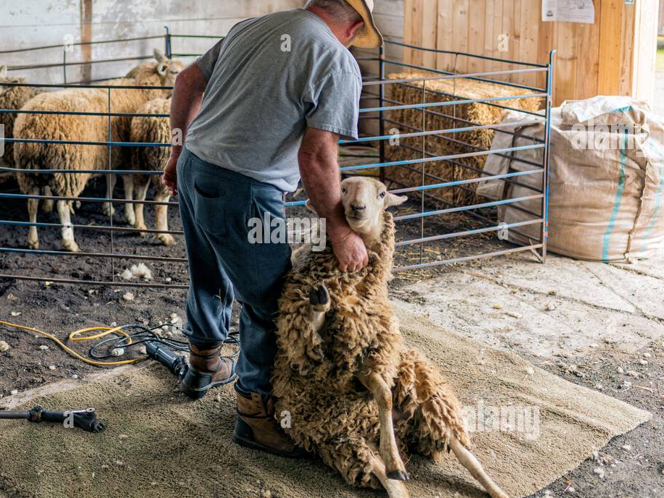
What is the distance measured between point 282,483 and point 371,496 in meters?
0.35

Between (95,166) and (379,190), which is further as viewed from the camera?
(95,166)

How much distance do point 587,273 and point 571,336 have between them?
112cm

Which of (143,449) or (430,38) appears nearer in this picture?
(143,449)

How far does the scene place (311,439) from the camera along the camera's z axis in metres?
3.62

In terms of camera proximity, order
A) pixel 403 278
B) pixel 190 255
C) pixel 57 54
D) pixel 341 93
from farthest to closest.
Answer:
pixel 57 54 → pixel 403 278 → pixel 190 255 → pixel 341 93

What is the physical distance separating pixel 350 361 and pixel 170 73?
433 centimetres

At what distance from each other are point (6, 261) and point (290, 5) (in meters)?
4.67

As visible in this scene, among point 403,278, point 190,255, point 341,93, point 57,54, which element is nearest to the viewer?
point 341,93

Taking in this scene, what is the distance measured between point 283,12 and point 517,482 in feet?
6.61

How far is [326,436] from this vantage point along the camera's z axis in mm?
3549

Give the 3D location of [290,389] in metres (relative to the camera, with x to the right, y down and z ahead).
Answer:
(-0.16, 0.56, 3.61)

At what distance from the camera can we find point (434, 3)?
8546 mm

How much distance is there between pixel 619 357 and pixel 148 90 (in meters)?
4.11

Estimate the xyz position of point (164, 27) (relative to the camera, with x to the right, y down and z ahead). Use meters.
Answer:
(-1.61, -2.13, 8.71)

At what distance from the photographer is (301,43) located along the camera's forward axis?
330cm

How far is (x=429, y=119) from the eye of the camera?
303 inches

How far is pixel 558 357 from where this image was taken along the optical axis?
4.82m

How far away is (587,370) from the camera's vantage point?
467cm

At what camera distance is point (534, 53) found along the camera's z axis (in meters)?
7.63

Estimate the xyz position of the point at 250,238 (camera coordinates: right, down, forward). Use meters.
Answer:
(-0.32, -0.04, 3.51)

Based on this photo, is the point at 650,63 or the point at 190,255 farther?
the point at 650,63

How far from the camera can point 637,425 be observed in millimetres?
4082
